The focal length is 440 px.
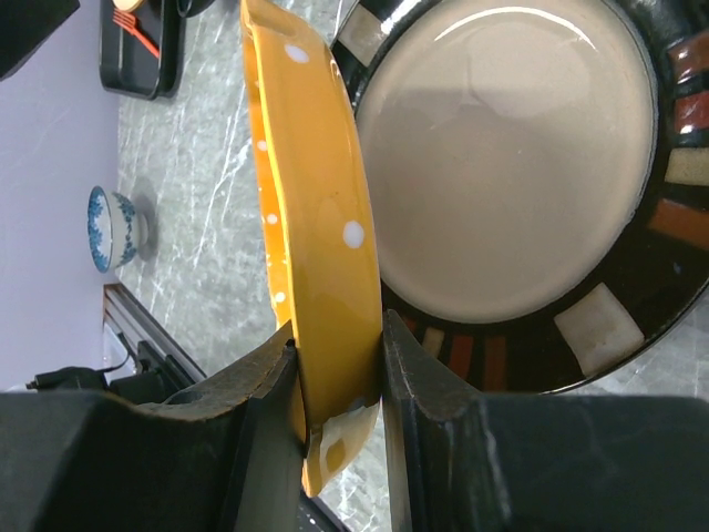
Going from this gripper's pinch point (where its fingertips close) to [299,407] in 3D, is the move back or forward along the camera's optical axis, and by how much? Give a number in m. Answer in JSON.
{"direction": "back", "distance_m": 0.043}

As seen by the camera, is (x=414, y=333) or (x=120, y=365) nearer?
(x=414, y=333)

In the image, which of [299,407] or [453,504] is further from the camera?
[299,407]

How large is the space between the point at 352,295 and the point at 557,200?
0.114m

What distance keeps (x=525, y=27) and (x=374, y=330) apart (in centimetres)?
15.5

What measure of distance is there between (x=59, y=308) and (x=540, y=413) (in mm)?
887

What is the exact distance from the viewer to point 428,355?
3.90 inches

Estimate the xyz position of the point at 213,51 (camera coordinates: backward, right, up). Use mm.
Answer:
(-449, -155, 221)

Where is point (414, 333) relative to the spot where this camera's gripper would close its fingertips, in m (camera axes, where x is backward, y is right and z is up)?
(-0.077, 0.032, -0.017)

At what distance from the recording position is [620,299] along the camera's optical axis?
0.155 meters

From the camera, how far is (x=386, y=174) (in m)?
0.249

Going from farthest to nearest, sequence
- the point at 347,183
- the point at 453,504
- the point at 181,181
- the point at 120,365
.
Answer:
the point at 120,365 > the point at 181,181 > the point at 347,183 > the point at 453,504

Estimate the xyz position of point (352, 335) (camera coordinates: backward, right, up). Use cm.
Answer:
(-11.3, -0.3, -1.8)

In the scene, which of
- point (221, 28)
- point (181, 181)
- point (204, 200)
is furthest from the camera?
point (181, 181)

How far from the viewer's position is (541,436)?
0.103 feet

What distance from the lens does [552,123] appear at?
0.182m

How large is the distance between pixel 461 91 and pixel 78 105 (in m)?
0.677

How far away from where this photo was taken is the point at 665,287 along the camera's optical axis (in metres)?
0.142

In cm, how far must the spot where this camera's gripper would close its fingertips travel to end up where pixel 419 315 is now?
8.6

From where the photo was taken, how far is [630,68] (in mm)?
157

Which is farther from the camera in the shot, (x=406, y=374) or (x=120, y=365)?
(x=120, y=365)

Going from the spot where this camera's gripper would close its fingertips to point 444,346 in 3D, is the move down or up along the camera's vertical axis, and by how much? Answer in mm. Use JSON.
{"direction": "down", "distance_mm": 22}

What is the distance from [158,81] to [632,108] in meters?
0.506

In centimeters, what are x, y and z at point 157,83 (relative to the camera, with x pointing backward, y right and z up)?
(-50.3, -23.9, 21.0)

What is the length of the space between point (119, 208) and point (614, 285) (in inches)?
23.08

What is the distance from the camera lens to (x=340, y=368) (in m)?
0.112

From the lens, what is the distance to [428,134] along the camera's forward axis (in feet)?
0.749
